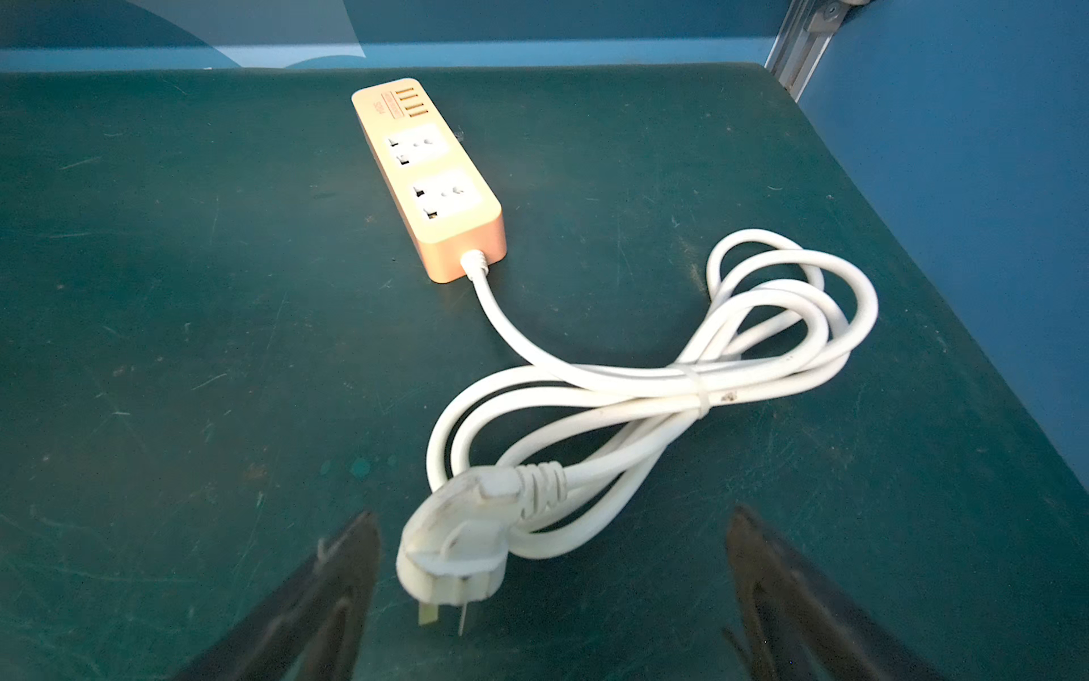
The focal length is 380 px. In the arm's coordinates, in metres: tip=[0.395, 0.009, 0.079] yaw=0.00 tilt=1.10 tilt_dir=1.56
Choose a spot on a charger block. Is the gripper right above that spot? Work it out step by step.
Charger block: at (448, 204)
Where the gripper would land: (539, 570)
Gap right in the image ~ -0.056 m
Gap up in the image ~ 0.164 m
Image right, in the arm's axes = (cos(yaw), sin(yaw)) = (cos(0.00), sin(0.00)) = (1.000, 0.000)
Image up, in the arm's axes = (-sin(yaw), cos(yaw)) = (0.000, 1.000)
Move = gap right * image right + gap up * image up = -0.056 * (1.000, 0.000) + 0.164 * (0.000, 1.000) = (-0.056, 0.164) m
New position = tip + move = (0.395, 0.009) + (-0.056, 0.164) = (0.339, 0.173) m
Length of the move = sqrt((-0.056)**2 + 0.164**2) = 0.173 m
Lined up (within 0.02 m)? 0.173 >= 0.02, so no
